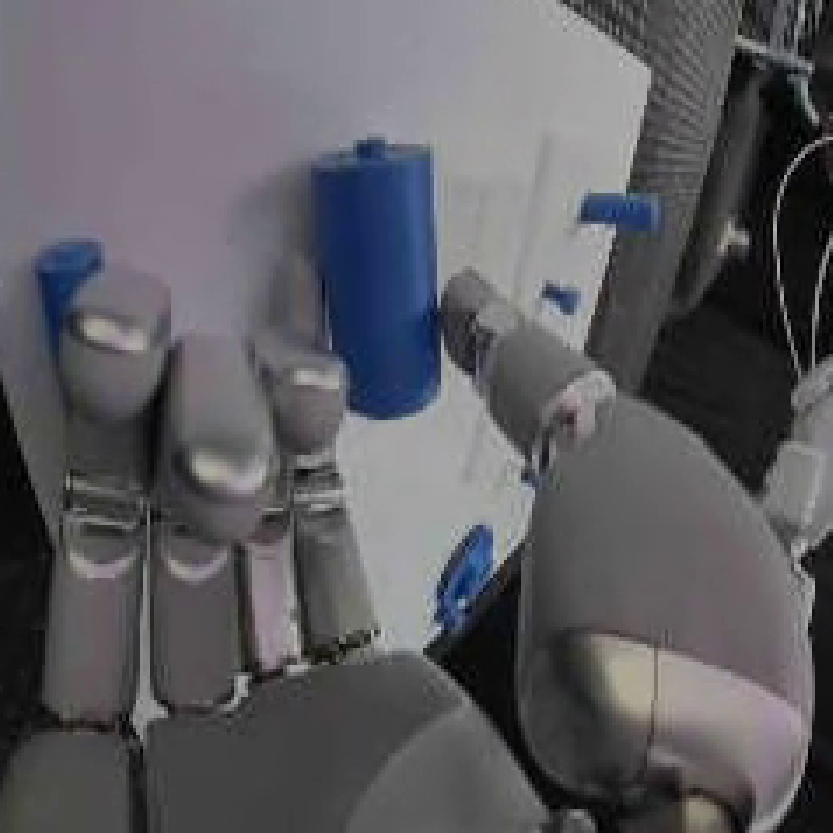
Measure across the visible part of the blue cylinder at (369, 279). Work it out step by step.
Actual span ≈ 3.2 cm
Edges: (321, 281), (437, 278)
Span in the image = √((437 - 321)² + (281 - 278)²) = 116 px
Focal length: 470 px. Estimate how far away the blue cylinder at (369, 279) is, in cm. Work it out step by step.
Distance = focal length · actual span / span in the image = 470 · 3.2 / 116 = 13.0 cm
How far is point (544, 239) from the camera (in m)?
0.239
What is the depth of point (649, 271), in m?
0.493
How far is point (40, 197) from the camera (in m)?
0.083
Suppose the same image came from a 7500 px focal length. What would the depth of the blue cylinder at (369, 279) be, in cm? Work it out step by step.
Distance = focal length · actual span / span in the image = 7500 · 3.2 / 116 = 206.9 cm
